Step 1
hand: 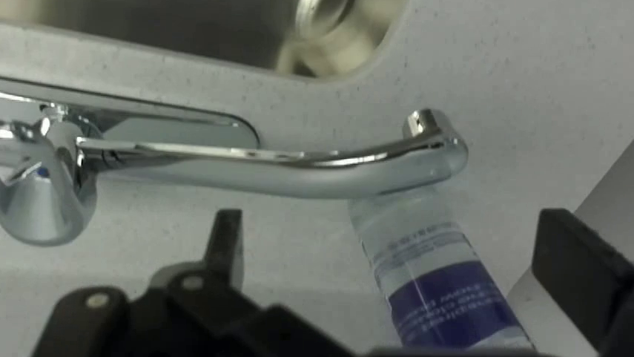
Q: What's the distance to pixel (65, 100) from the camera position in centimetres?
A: Roughly 32.8 cm
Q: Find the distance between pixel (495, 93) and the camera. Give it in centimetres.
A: Roughly 41.5 cm
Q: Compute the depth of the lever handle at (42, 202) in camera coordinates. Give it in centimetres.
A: Roughly 25.0 cm
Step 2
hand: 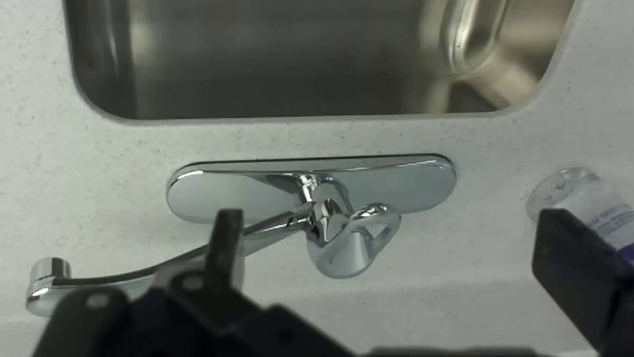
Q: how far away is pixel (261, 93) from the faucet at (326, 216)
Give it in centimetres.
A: Roughly 16.5 cm
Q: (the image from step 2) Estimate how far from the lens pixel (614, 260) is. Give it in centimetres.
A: Roughly 13.1 cm
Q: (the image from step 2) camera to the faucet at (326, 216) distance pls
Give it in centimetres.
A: Roughly 42.0 cm
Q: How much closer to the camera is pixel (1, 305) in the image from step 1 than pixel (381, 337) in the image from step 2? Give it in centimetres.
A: 14.5 cm
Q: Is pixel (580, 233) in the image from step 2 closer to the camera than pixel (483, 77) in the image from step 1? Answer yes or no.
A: Yes
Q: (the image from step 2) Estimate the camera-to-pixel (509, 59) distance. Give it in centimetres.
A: Roughly 54.4 cm
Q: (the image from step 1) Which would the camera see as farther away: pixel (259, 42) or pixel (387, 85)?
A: Pixel (259, 42)
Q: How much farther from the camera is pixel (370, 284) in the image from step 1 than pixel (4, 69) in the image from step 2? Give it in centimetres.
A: 17.4 cm
